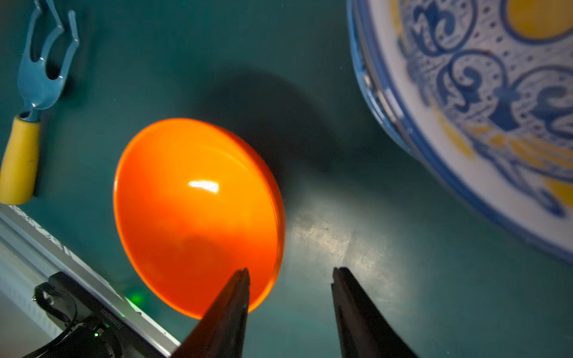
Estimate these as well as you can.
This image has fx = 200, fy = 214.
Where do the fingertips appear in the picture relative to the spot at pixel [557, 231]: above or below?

Below.

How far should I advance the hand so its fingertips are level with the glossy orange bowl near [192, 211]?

2 inches.

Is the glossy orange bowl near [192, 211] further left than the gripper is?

Yes.

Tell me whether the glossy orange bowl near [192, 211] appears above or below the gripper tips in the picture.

Above.

